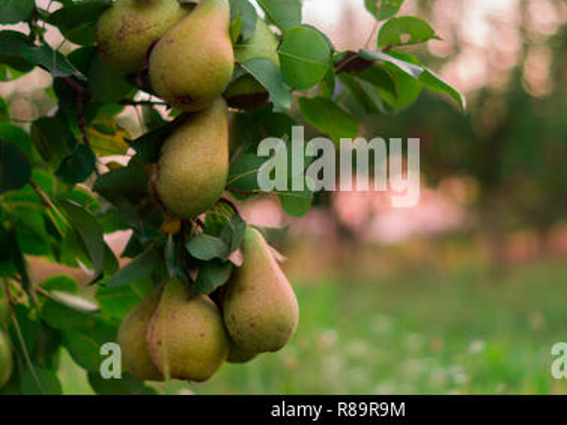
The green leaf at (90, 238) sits eighty centimetres from the camera.
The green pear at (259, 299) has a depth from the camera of seventy-three centimetres.
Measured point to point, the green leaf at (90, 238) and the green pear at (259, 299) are sixteen centimetres apart.
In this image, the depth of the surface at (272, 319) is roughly seventy-three centimetres.
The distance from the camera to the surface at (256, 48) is seventy-five centimetres.
